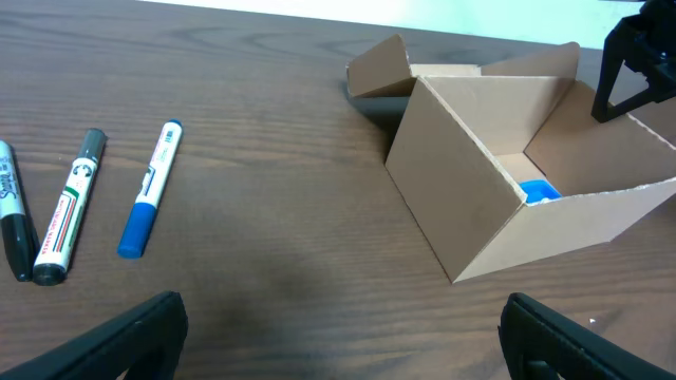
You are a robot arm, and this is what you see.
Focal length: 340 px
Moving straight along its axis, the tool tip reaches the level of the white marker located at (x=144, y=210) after 14.0 cm.
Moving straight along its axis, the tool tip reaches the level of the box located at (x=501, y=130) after 29.4 cm.
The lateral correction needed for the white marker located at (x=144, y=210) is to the left.
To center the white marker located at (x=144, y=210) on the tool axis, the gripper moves 13.9 cm left and 4.7 cm down.
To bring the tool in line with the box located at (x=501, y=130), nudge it right.
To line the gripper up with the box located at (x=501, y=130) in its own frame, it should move 17.6 cm right and 3.3 cm down.
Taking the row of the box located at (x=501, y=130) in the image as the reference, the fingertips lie below it.
